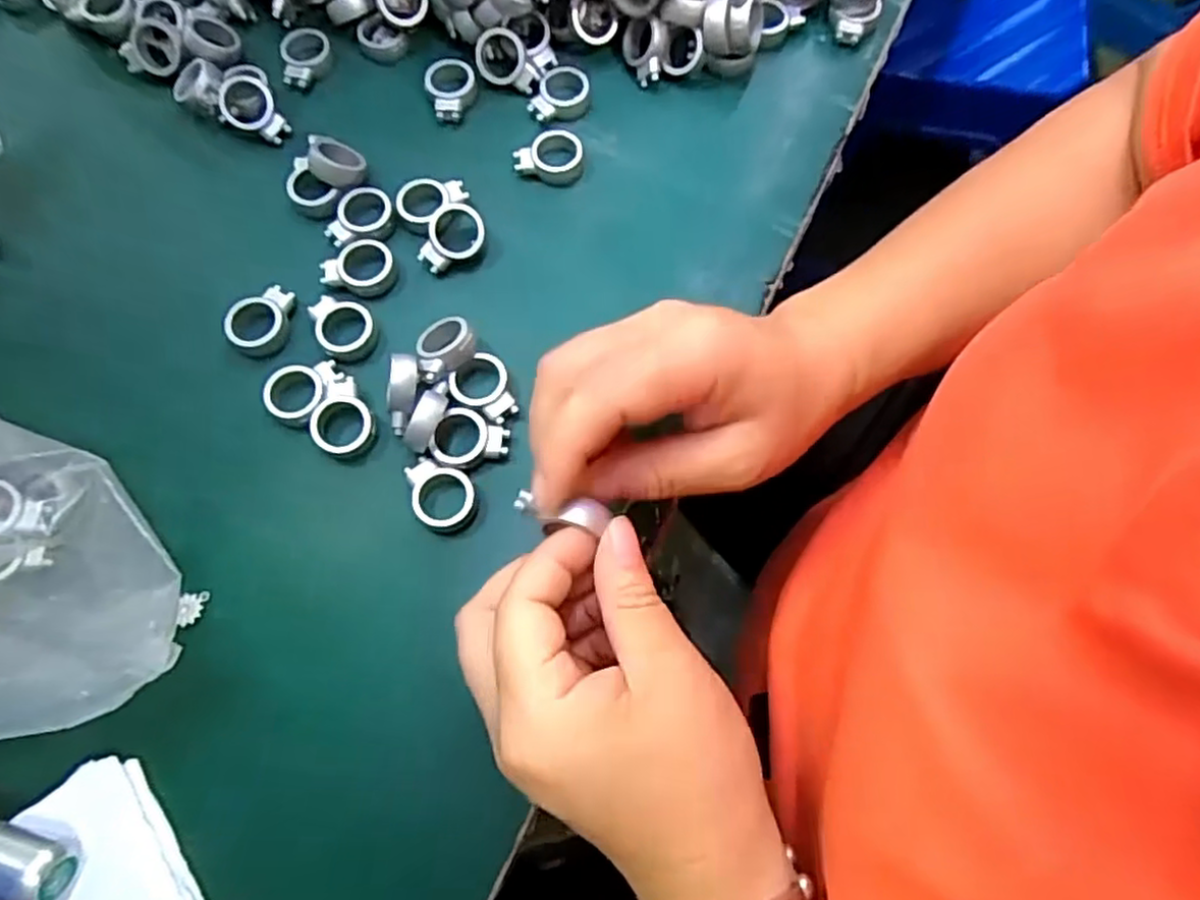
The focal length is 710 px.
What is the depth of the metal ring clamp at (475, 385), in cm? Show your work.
Edges: (489, 353), (489, 421)
Physical size ~ 3.0 cm
Size in pixels = 421 - 353 = 68 px
Distance = focal length * physical size / size in pixels = 710 * 3.0 / 68 = 31.3 cm
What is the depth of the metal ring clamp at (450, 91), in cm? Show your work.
Edges: (451, 58), (451, 124)
Physical size ~ 3.5 cm
Size in pixels = 124 - 58 = 66 px
Distance = focal length * physical size / size in pixels = 710 * 3.5 / 66 = 37.7 cm
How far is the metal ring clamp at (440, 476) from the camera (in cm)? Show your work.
Edges: (440, 465), (440, 534)
Physical size ~ 2.9 cm
Size in pixels = 534 - 465 = 69 px
Distance = focal length * physical size / size in pixels = 710 * 2.9 / 69 = 29.8 cm
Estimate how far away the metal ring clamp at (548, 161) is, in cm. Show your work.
Edges: (512, 157), (584, 157)
Physical size ~ 3.6 cm
Size in pixels = 584 - 512 = 72 px
Distance = focal length * physical size / size in pixels = 710 * 3.6 / 72 = 35.5 cm
